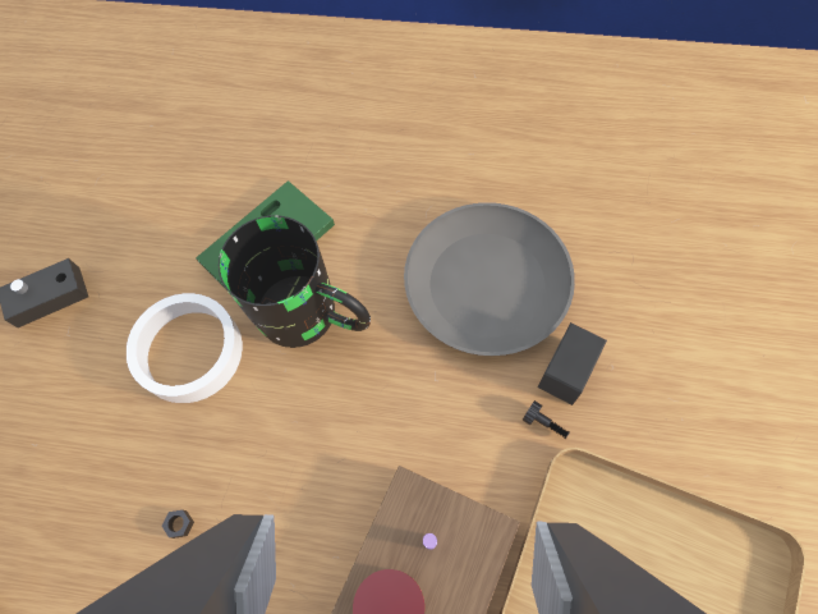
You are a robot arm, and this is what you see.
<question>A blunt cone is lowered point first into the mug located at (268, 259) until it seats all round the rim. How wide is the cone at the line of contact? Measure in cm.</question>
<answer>7.4cm.</answer>
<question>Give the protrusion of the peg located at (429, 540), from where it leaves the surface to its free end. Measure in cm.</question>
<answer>1.9cm.</answer>
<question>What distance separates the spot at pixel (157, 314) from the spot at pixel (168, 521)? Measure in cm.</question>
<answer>17.4cm.</answer>
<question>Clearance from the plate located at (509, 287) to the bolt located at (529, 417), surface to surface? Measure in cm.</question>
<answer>4.2cm.</answer>
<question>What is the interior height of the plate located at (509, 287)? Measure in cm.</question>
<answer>1.8cm.</answer>
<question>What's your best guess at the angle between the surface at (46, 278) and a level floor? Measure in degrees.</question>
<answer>0°.</answer>
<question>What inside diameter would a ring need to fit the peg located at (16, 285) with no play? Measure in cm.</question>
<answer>1.1cm.</answer>
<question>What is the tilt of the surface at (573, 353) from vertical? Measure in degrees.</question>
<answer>90°.</answer>
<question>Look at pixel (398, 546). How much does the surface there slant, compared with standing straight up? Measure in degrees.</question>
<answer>90°.</answer>
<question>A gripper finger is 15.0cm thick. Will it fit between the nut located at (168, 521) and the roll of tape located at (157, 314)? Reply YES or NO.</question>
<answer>NO.</answer>
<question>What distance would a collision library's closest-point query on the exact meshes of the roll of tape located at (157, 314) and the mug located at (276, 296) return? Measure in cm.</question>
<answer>1.6cm.</answer>
